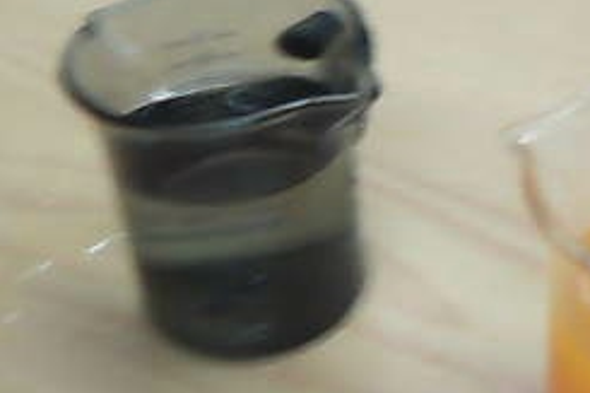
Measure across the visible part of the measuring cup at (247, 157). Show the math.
Actual span ≈ 5.0 cm
Edge pixels: (123, 204), (364, 114)
Span in pixels = sqrt((364 - 123)^2 + (204 - 114)^2) = 257 px
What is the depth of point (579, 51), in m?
0.306
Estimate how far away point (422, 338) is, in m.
0.226
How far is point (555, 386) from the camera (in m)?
0.189
